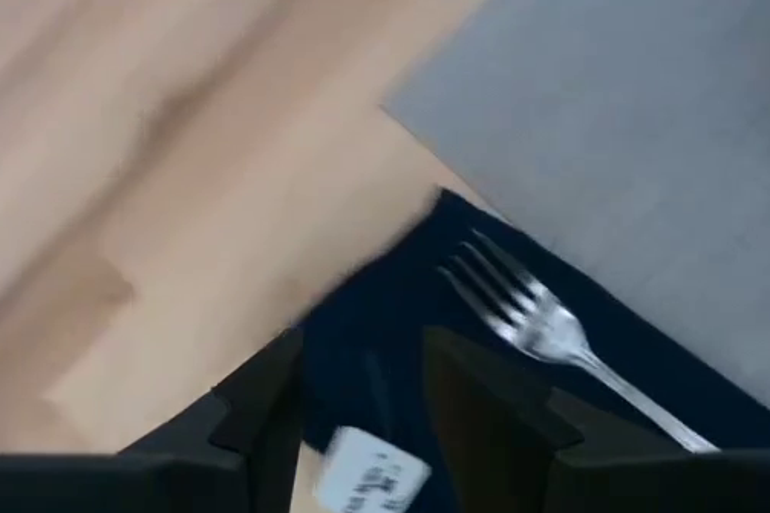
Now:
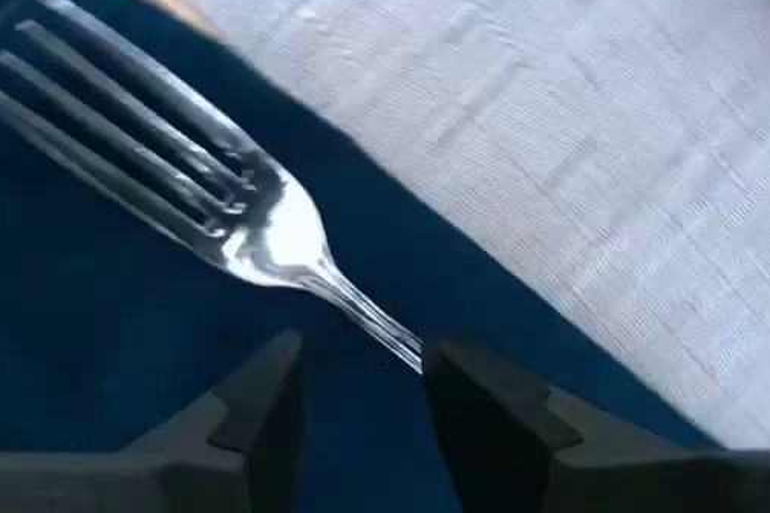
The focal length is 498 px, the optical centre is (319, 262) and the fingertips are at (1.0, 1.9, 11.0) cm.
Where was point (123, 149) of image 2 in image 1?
[491, 296]
